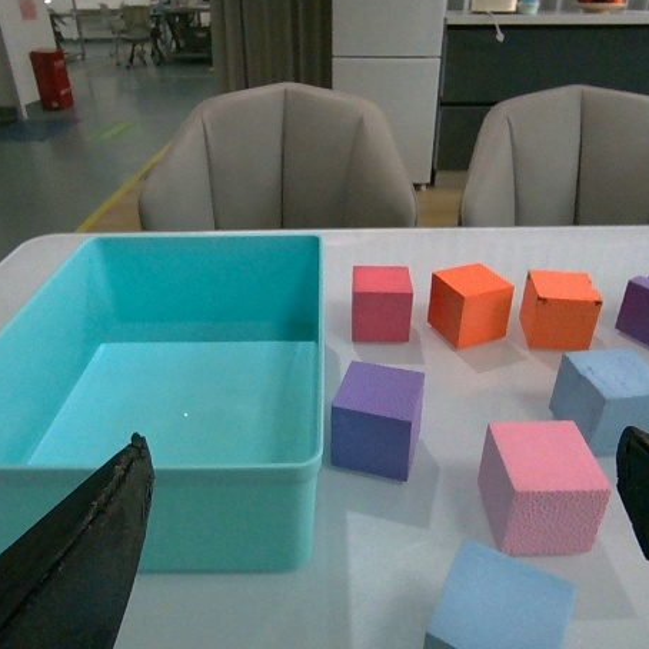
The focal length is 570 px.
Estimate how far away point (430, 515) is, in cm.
39.7
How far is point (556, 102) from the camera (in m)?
1.018
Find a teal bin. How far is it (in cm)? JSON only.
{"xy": [182, 342], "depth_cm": 58.6}
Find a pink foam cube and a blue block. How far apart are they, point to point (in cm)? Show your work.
Pink foam cube: at (543, 485), depth ≈ 33.8 cm
Blue block: at (499, 602), depth ≈ 27.7 cm
Offset across the image ≈ 6.0 cm
Depth offset = 33.8 - 27.7 = 6.1 cm
Straight-line distance = √(offset across the image² + depth offset²) = √(6.0² + 6.1²) = 8.6 cm
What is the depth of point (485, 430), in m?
0.472
